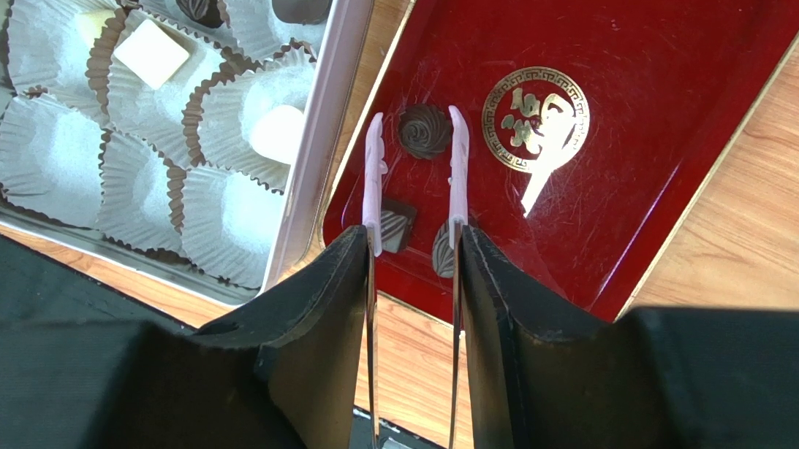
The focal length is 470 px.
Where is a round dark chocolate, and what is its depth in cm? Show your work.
Position in the image: (426, 128)
Edge pixels: (425, 104), (425, 158)
Size in pixels = 158 - 104 = 54 px
Real size ≈ 2.9 cm
Distance = focal length · real size / size in pixels = 470 · 2.9 / 54 = 25.2 cm
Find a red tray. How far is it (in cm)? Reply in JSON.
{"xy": [650, 13], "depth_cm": 23.1}
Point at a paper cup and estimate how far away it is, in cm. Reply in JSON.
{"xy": [49, 137], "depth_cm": 28.4}
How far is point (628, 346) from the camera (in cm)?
3.3
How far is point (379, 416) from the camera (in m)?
0.302
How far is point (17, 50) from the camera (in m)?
0.255
